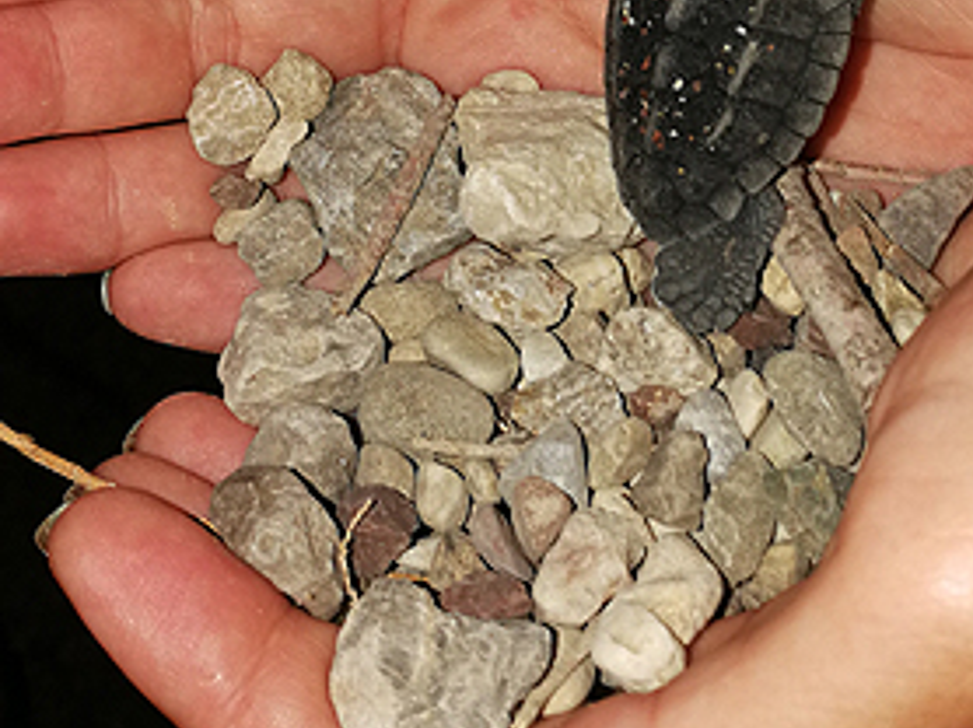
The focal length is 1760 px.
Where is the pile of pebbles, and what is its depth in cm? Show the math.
Position in the image: (519, 397)
Endpoints: (218, 236), (834, 516)
Apparent span = sqrt((834 - 218)^2 + (516 - 236)^2) = 677 px
True span ≈ 7.6 cm
Distance = focal length * true span / apparent span = 1760 * 7.6 / 677 = 19.8 cm
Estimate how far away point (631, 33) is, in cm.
19.7
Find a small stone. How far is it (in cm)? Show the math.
Position in the image: (428, 677)
Endpoints: (330, 684), (544, 673)
Apparent span = sqrt((544 - 330)^2 + (684 - 673)^2) = 214 px
True span ≈ 2.1 cm
Distance = focal length * true span / apparent span = 1760 * 2.1 / 214 = 17.3 cm
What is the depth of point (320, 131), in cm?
21.7
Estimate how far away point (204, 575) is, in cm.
18.0
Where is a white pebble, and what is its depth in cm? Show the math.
Position in the image: (579, 572)
Endpoints: (554, 624), (600, 519)
Apparent span = sqrt((600 - 554)^2 + (624 - 519)^2) = 115 px
True span ≈ 1.2 cm
Distance = focal length * true span / apparent span = 1760 * 1.2 / 115 = 18.4 cm
